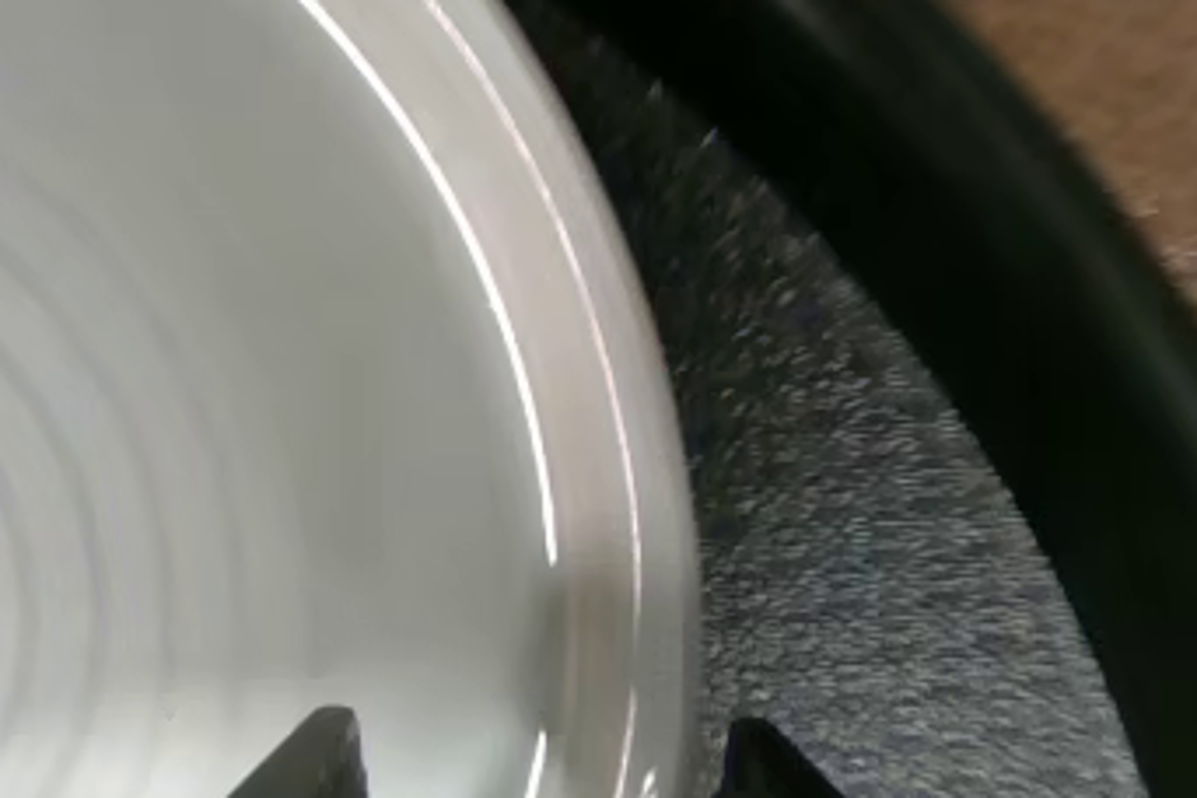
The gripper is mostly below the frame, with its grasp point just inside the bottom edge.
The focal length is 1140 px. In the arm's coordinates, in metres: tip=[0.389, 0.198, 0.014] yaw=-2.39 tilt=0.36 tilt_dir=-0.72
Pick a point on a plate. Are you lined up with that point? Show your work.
Plate: at (47, 414)
Where the gripper would land: (535, 718)
Error right in the picture ≈ -0.047 m
Error up in the picture ≈ 0.027 m
Picture right, in the arm's axes = (cos(yaw), sin(yaw)) = (cos(-2.39), sin(-2.39)) = (-0.731, -0.683)
Picture up, in the arm's axes = (-sin(yaw), cos(yaw)) = (0.683, -0.731)
Move = error right × picture right + error up × picture up = -0.047 × (-0.731, -0.683) + 0.027 × (0.683, -0.731) = (0.053, 0.012) m
Target = tip + move = (0.389, 0.198) + (0.053, 0.012) = (0.442, 0.210) m
Length of the move = √(0.053² + 0.012²) = 0.054 m
Lined up (within 0.02 m)? 0.054 ≥ 0.02, so no
